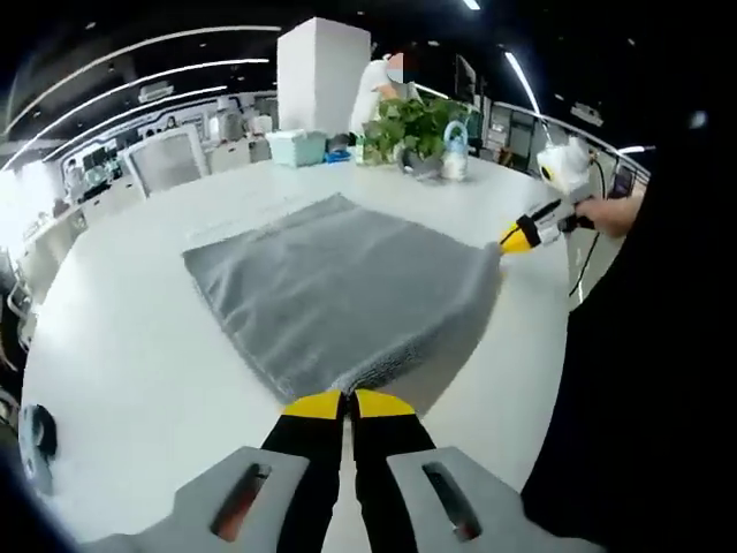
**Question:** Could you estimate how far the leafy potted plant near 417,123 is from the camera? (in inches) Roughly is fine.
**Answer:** Approximately 26 inches.

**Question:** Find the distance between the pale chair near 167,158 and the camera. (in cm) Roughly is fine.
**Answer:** Approximately 76 centimetres.

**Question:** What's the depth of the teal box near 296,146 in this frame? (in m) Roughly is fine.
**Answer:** Approximately 0.76 metres.

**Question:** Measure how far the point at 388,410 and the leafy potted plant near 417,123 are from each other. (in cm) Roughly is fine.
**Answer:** Approximately 83 centimetres.

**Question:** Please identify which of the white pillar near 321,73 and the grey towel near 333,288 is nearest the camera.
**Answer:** The grey towel.

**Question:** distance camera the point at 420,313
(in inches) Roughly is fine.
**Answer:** Approximately 10 inches.

